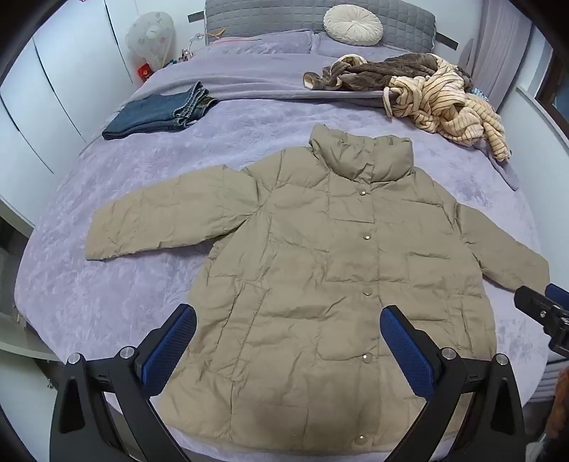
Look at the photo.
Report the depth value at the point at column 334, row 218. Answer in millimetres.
Around 326 millimetres
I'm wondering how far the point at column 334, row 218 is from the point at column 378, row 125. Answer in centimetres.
Around 31.1 centimetres
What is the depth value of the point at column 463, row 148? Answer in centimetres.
Around 39.7 centimetres
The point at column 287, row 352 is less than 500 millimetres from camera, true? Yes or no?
Yes
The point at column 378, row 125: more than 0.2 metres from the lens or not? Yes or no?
Yes
